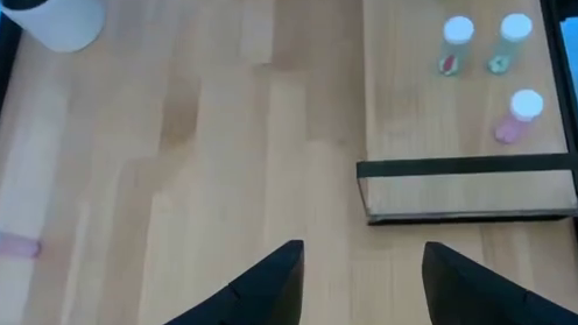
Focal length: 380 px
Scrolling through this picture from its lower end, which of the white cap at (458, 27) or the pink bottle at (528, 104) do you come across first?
The pink bottle
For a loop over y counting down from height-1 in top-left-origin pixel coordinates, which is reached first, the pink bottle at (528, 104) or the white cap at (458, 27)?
The pink bottle
